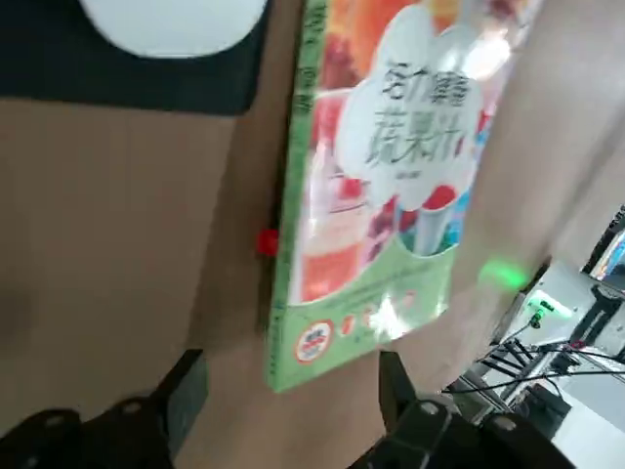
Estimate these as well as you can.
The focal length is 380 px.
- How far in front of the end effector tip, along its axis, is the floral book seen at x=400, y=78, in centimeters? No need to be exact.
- Approximately 5 centimeters.
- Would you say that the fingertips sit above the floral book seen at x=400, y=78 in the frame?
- No.
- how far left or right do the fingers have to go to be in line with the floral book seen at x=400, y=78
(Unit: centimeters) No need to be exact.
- From here, 5 centimeters to the right.
